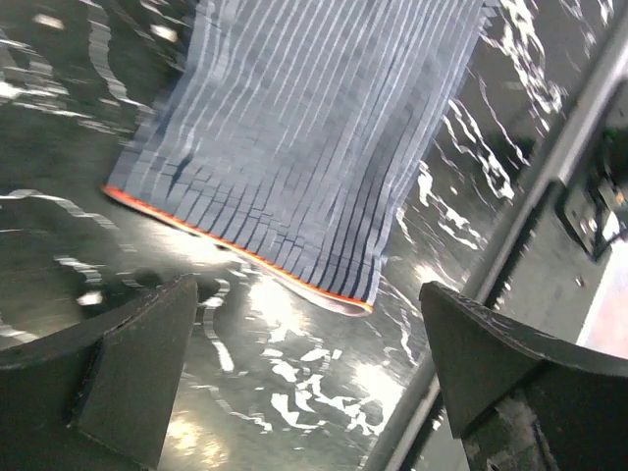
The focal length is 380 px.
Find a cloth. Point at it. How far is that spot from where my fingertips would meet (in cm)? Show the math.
Where the fingertips would meet: pixel (310, 288), depth ≈ 14.9 cm
Cloth: pixel (282, 151), depth ≈ 21.5 cm
Forward = object depth − fingertip depth = 21.5 − 14.9 = 6.6 cm
Right of the fingertips ≈ -1.7 cm
Down from the fingertips ≈ -6.8 cm
Straight-line distance = √(forward² + right² + down²) = √(6.6² + (-1.7)² + (-6.8)²) = 9.6 cm
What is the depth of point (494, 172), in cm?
31.4
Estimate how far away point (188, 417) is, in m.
0.198
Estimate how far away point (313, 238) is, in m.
0.220
